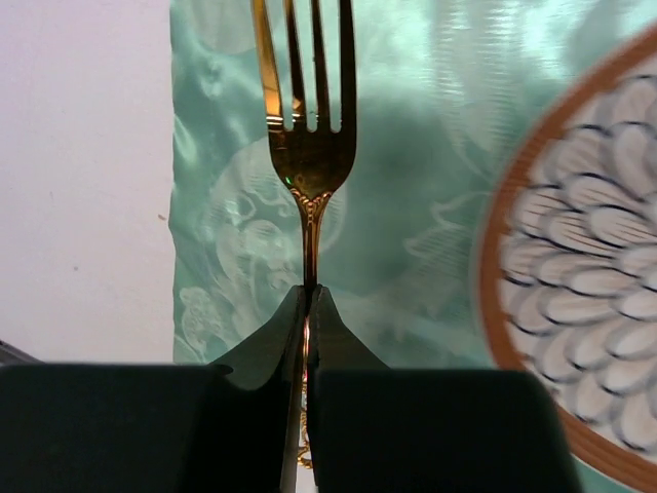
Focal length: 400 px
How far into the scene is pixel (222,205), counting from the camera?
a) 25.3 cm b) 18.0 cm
a
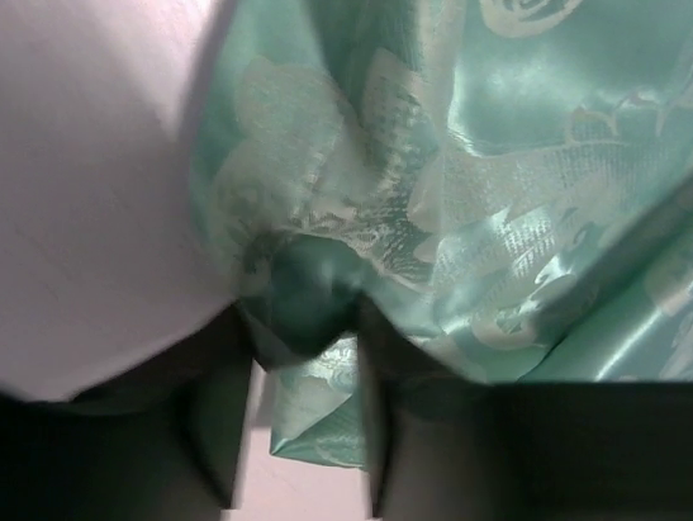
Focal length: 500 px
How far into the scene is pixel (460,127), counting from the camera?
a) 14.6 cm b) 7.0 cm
a
